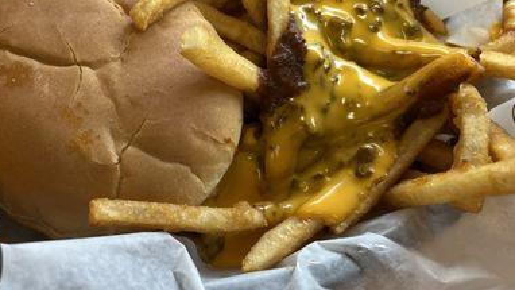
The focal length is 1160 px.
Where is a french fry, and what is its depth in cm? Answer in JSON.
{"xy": [174, 216], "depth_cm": 39.1}
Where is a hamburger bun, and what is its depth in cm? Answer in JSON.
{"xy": [86, 101], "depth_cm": 41.5}
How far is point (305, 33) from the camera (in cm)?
43.1
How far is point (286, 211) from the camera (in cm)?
41.2
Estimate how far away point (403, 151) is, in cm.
42.0
